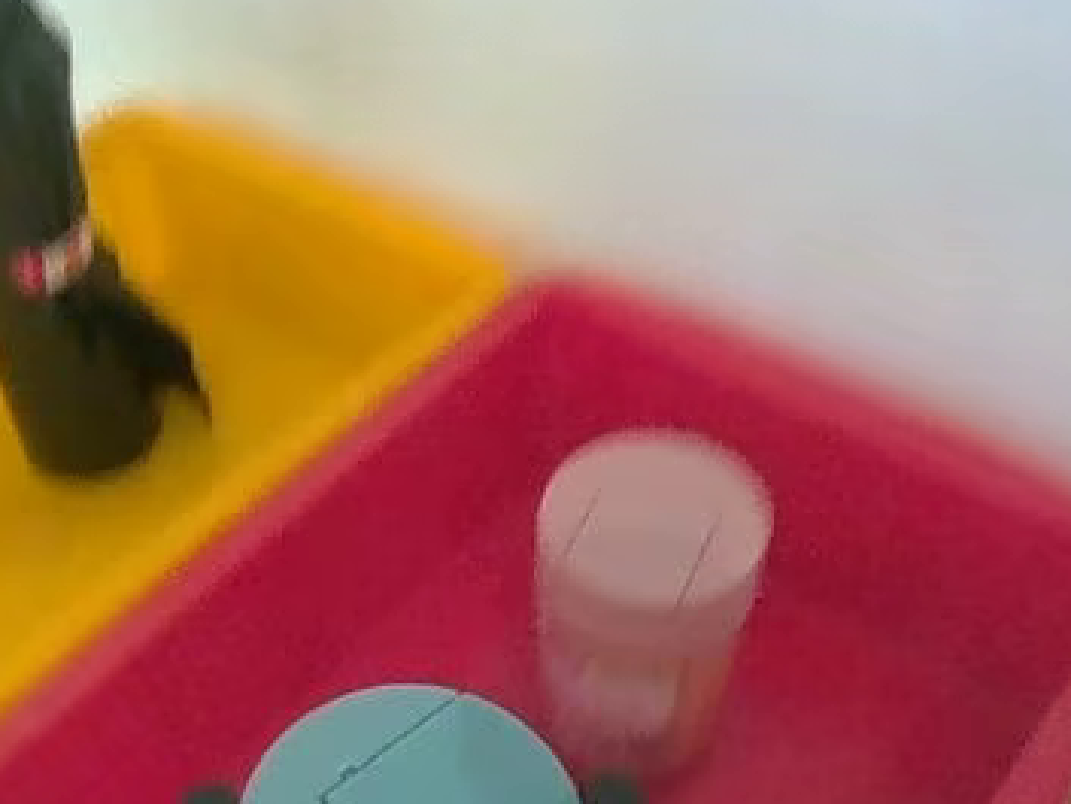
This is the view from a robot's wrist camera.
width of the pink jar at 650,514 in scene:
5 centimeters.
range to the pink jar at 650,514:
26 centimeters.
